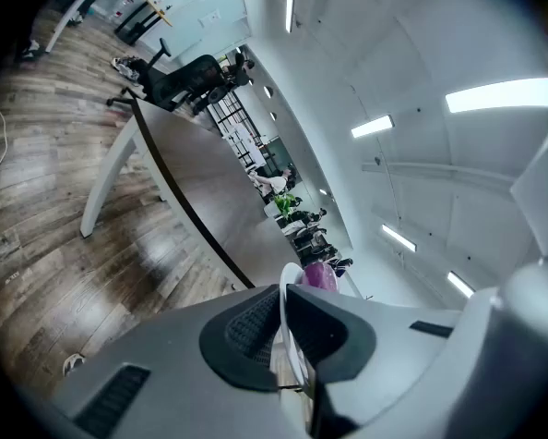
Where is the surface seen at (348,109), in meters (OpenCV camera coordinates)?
(1.904, -2.865, 2.771)

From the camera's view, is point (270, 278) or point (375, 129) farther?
point (375, 129)

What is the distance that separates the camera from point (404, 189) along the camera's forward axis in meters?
2.562

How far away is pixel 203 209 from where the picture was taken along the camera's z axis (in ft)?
1.121

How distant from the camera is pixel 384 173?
9.598 ft

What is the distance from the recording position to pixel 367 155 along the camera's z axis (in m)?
3.259

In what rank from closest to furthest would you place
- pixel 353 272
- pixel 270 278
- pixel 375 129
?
pixel 270 278
pixel 375 129
pixel 353 272

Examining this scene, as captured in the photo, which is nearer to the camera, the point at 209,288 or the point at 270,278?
the point at 270,278

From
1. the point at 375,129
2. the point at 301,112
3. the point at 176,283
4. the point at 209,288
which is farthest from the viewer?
the point at 301,112

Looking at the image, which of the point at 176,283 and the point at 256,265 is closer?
the point at 256,265

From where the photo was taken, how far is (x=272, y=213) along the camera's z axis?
965mm

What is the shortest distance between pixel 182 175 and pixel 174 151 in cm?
8.3

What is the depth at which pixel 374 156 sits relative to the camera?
3.029 m

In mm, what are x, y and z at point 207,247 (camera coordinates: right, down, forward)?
(-171, 71, 338)

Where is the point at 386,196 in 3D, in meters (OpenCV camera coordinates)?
(3.183, -0.650, 3.273)

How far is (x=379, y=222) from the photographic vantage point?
406.4 centimetres

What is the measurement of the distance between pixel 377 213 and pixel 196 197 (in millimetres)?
5225

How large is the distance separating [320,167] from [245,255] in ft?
13.668

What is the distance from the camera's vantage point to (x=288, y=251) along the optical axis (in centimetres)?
103.7

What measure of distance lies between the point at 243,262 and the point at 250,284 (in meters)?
0.064

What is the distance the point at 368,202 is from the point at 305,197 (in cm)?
238.3

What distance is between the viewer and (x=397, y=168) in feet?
8.173

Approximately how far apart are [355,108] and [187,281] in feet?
14.485
